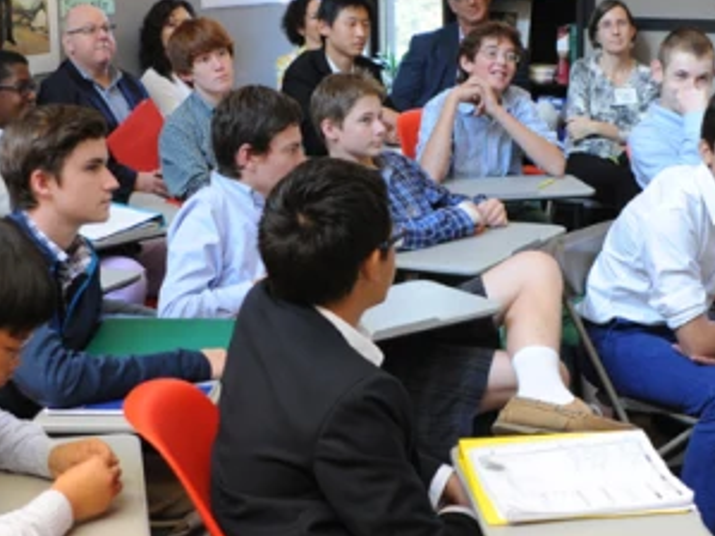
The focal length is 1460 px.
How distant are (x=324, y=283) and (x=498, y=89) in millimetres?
3224

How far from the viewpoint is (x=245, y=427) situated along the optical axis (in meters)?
2.03

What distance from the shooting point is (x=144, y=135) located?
5.55 meters

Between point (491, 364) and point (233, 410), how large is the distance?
1.58 metres

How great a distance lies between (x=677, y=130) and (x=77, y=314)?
2.52 meters

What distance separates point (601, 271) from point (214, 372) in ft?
4.37

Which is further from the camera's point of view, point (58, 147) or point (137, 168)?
point (137, 168)

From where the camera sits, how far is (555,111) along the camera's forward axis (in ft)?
21.5

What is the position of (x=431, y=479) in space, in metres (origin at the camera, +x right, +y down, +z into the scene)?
(0.13, 0.37, 2.52)

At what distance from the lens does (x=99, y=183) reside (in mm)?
3096

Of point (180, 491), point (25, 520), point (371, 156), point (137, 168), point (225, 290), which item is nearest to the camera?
point (25, 520)

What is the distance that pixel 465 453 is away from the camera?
2224mm

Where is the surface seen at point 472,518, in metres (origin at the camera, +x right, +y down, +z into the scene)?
(0.17, 0.38, 2.20)

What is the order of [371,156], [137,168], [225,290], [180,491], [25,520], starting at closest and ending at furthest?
[25,520] < [180,491] < [225,290] < [371,156] < [137,168]

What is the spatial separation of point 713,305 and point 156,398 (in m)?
2.11

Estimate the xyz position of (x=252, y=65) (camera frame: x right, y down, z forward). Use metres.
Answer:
(-0.51, -0.98, 7.16)

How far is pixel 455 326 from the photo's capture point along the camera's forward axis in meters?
3.67

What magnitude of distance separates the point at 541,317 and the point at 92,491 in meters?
1.82

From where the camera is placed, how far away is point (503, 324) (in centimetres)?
380

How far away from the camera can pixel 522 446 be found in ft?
7.36

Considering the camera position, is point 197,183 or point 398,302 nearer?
point 398,302

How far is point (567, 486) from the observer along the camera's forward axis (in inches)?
82.7
